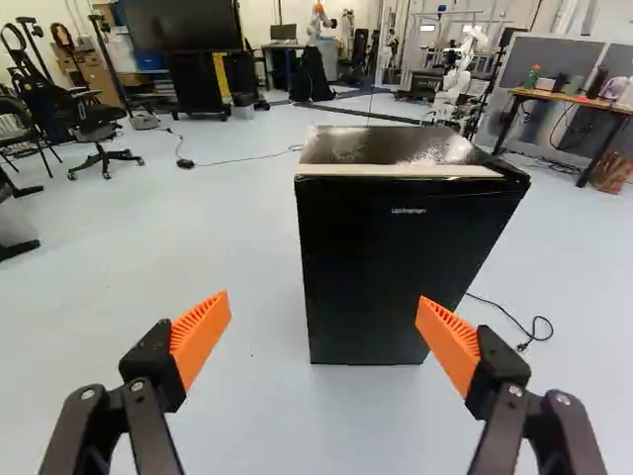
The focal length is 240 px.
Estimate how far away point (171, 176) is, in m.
2.28
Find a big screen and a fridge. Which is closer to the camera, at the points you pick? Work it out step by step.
Big screen: pixel (184, 30), depth ≈ 279.4 cm
Fridge: pixel (396, 257), depth ≈ 57.3 cm
Comparison: 57.3 < 279.4
Answer: fridge
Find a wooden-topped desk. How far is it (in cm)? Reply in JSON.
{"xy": [564, 97], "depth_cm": 209.3}
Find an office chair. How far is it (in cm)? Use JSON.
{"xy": [99, 129], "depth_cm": 194.7}
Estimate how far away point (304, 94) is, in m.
5.17
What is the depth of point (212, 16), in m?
2.68
